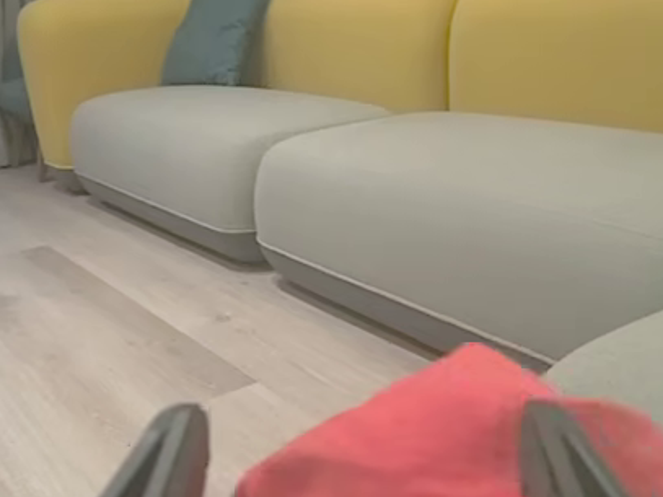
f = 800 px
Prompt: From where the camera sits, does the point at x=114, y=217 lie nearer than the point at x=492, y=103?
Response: nope

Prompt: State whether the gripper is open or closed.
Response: It looks open.

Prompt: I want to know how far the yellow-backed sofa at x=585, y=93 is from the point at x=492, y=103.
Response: Estimated: 0.30 m.

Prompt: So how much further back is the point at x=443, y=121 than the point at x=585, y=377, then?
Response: By about 1.14 m.

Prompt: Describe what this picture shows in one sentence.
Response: A yellow and light grey sofa stands on a pale wood-look floor, with a red or pink cloth-like item close to the camera between the gripper's fingers.

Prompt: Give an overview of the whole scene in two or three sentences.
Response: The view is of an indoor seating area with a sofa that has yellow backs, light grey seats and a blue-grey pillow. The floor is covered in pale wood-look planks. In the foreground, a blurry red or pink item that looks like fabric sits near the gripper's dark fingertips.

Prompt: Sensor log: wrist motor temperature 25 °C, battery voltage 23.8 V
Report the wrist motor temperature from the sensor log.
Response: The wrist motor temperature is 25 °C.

